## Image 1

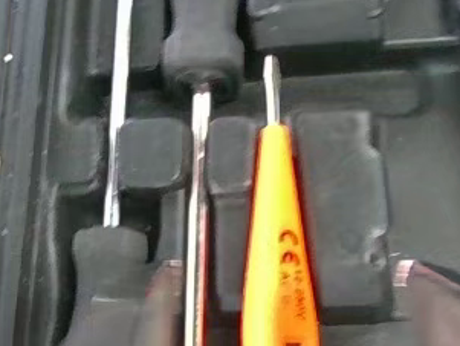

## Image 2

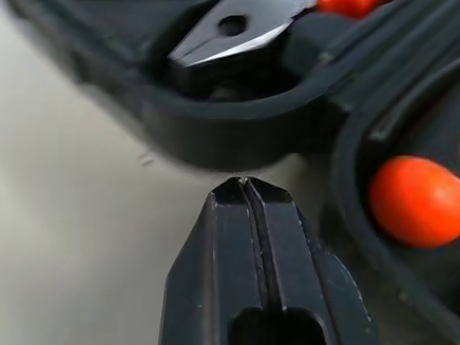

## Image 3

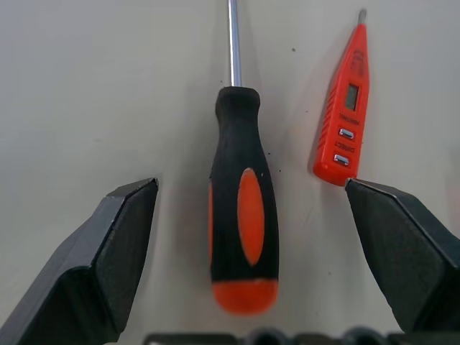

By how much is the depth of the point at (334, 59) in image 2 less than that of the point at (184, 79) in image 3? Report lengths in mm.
24
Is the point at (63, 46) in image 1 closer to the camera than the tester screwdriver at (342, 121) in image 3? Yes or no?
no
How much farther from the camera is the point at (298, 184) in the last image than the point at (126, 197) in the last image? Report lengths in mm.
39
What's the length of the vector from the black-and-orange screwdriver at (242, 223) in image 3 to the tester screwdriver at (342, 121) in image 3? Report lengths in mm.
64
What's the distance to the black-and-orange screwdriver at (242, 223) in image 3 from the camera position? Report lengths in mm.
86
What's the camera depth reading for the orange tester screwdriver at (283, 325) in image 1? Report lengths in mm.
125
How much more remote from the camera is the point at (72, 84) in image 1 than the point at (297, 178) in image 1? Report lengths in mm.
23
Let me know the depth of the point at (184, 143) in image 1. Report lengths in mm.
155
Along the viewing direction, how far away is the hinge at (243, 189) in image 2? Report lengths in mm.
95
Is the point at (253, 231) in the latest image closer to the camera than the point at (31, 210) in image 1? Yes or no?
yes
